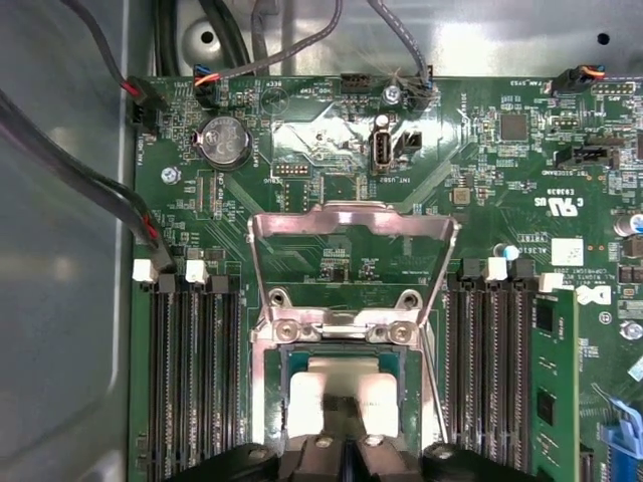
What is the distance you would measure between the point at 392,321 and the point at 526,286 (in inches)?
2.10

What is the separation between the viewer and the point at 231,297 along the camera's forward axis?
0.165m

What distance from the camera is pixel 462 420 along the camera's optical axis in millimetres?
162

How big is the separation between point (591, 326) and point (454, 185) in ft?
0.270

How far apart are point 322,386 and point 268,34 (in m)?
0.161

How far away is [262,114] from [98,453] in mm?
150

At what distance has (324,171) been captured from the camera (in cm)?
16.9

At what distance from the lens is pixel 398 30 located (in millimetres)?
116

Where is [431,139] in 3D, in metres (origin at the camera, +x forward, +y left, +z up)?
(0.169, -0.047, 0.045)

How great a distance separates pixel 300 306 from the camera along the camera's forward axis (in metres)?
0.163

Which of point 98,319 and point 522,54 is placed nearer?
point 98,319

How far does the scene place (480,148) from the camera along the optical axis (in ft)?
0.552

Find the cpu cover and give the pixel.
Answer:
(352, 222)

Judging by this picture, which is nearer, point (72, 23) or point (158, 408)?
point (72, 23)

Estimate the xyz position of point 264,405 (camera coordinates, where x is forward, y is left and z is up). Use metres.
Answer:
(0.165, 0.024, -0.066)

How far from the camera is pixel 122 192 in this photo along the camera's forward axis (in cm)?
12.5

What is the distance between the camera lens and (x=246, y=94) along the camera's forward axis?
171mm

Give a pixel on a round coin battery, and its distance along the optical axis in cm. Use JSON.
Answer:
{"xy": [226, 141], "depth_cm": 16.4}

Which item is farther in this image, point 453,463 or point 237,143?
point 237,143
